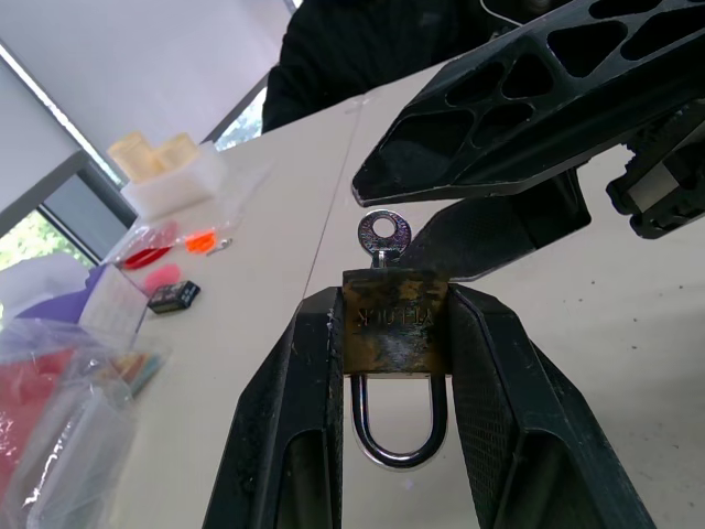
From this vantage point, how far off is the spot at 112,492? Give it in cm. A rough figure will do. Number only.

27

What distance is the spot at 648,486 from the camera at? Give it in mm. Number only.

162

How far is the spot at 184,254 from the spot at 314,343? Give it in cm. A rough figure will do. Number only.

46

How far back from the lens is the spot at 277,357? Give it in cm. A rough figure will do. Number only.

7

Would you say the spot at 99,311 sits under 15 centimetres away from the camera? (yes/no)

No.

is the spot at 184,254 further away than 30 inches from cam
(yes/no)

No.

